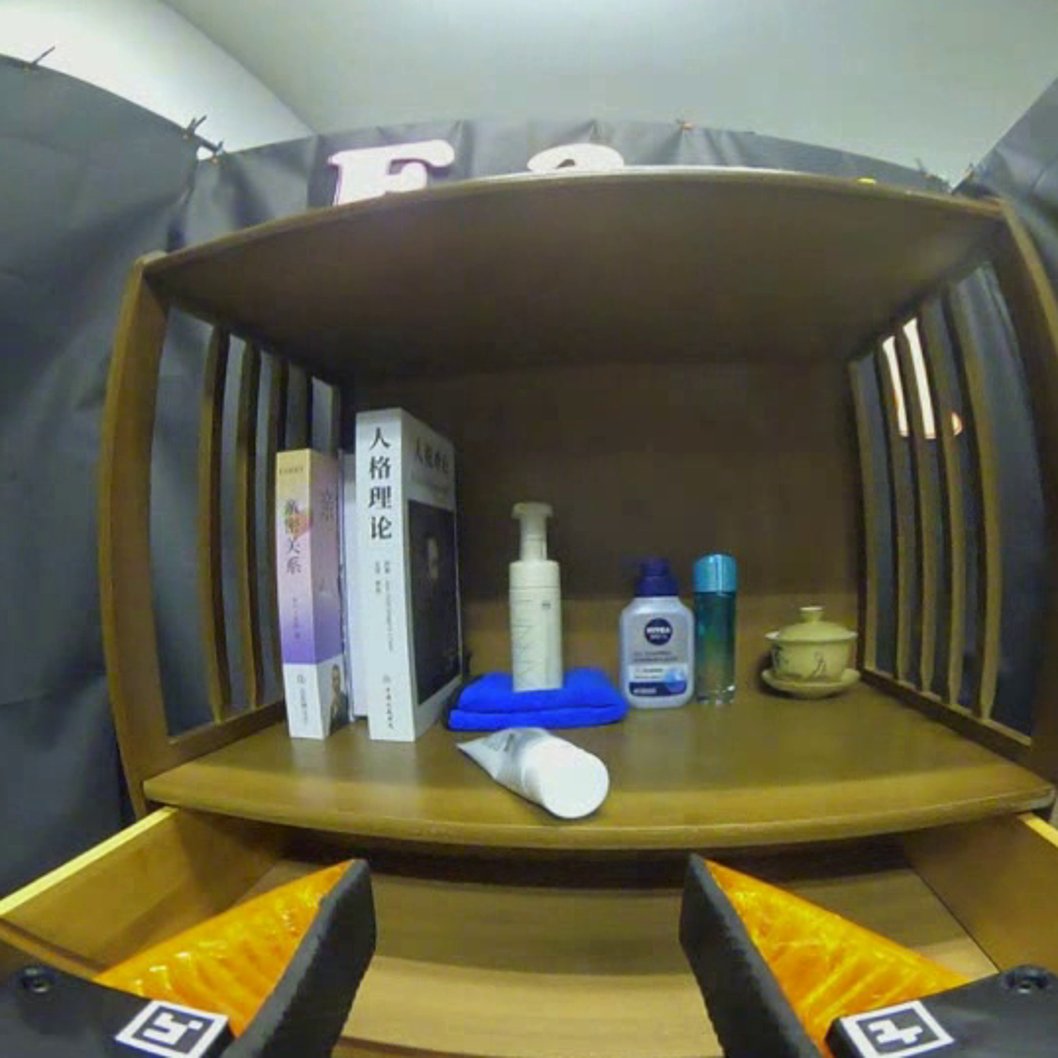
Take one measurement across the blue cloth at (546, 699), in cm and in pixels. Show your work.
Real size ≈ 12.6 cm
Edge pixels: (452, 703), (621, 696)
Apparent size = √((621 − 452)² + (703 − 696)²) = 169 px
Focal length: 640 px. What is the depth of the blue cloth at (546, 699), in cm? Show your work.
Distance from the camera = focal length × real size / apparent size = 640 × 12.6 / 169 = 47.7 cm
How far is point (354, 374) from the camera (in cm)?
58.0
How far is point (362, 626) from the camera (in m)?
0.484
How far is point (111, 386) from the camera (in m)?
0.307
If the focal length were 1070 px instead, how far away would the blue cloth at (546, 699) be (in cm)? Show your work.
Distance from the camera = focal length × real size / apparent size = 1070 × 12.6 / 169 = 79.8 cm
